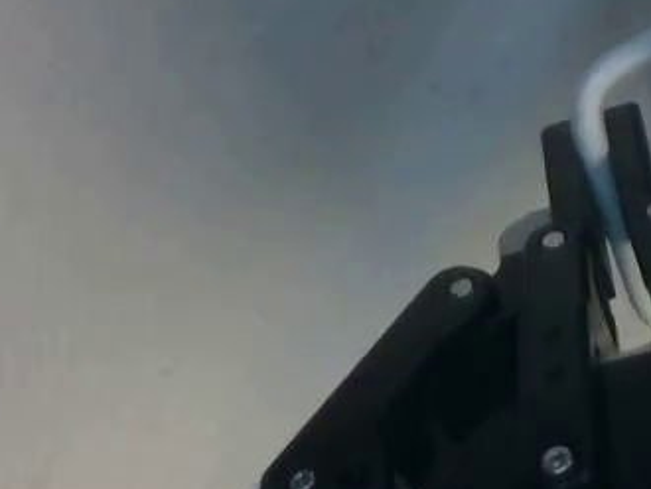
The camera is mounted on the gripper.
Tell me the distance between the camera and pixel (225, 198). I need it in mm. Answer in JSON.
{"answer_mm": 540}
Give me the direct distance from pixel (569, 6) to pixel (172, 144). I need it in mm. Answer in JSON.
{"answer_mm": 181}
camera to pixel (569, 6) distance pls
I need it in mm. Answer in JSON.
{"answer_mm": 526}
Quick one: depth of pixel (172, 144)? I need it in mm. Answer in JSON.
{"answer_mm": 527}
Based on this photo, what's the distance between pixel (322, 71) and pixel (385, 115)? I need it in mm. Answer in JSON.
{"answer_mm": 34}
